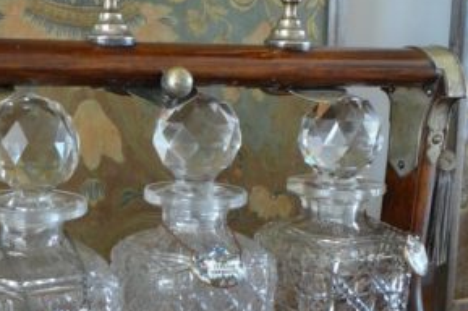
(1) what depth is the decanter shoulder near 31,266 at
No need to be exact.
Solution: The depth is 757mm.
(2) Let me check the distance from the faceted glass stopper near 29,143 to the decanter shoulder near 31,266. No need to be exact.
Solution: Somewhere around 71mm.
